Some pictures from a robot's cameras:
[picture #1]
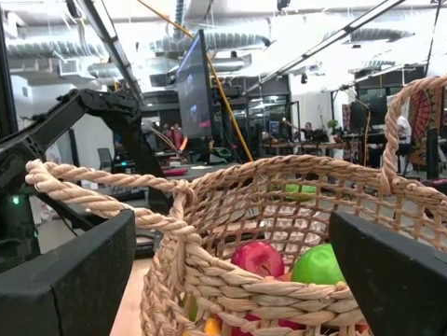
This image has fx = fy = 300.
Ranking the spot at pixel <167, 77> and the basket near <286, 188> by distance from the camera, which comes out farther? The spot at pixel <167, 77> is further.
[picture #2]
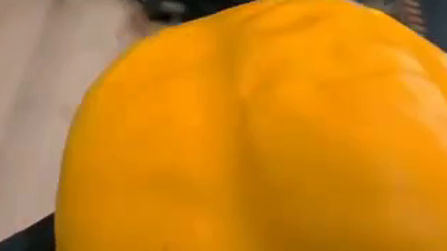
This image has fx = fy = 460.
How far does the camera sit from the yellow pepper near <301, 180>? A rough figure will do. 6 cm or so.
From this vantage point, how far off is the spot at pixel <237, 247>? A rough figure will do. Looks like 6 cm.
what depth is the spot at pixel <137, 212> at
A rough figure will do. About 7 cm.
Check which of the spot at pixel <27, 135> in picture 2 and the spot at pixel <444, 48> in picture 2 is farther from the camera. The spot at pixel <444, 48> in picture 2 is more distant.
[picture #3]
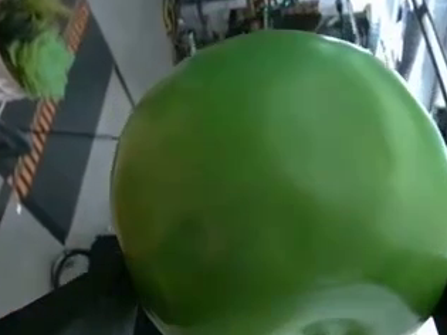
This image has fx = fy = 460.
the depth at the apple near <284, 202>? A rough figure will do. Approximately 8 cm.
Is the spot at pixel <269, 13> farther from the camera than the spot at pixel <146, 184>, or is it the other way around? Probably the spot at pixel <269, 13>.
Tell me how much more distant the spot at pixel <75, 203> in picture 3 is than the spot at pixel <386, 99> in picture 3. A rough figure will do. Something like 252 cm.
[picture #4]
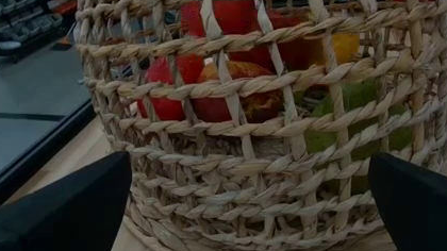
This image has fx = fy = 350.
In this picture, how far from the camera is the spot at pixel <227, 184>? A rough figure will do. Approximately 21 cm.
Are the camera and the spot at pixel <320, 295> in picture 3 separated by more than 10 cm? nope
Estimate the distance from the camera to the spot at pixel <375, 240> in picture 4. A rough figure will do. About 23 cm.
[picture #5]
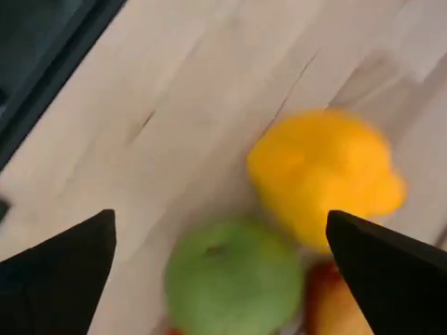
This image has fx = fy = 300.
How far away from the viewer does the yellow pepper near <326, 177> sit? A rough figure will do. Depth: 15 cm.
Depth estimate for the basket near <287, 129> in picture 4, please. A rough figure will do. Depth: 18 cm.
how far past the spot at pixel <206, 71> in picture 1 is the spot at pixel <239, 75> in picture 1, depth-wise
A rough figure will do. Around 460 cm deeper.
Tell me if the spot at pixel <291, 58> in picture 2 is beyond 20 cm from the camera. nope
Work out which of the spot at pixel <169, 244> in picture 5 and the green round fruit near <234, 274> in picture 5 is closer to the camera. The green round fruit near <234, 274> in picture 5 is nearer the lens.
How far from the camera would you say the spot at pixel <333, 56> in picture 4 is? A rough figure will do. About 17 cm.
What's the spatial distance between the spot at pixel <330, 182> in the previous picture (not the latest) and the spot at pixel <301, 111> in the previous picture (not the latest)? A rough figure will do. Approximately 5 cm.
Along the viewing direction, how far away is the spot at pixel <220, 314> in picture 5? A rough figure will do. Depth: 14 cm.
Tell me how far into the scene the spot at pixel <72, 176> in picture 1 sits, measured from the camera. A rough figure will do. Estimated at 20 cm.
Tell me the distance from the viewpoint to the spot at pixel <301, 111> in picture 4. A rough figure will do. It's roughly 18 cm from the lens.
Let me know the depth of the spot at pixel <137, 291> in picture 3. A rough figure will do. The spot at pixel <137, 291> in picture 3 sits about 10 cm away.
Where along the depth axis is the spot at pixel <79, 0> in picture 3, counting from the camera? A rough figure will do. 286 cm.
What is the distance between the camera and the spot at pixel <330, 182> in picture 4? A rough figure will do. Looks like 20 cm.
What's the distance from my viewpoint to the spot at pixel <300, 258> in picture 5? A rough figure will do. The spot at pixel <300, 258> in picture 5 sits about 23 cm away.
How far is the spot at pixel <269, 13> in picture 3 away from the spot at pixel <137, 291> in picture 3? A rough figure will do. Approximately 540 cm.
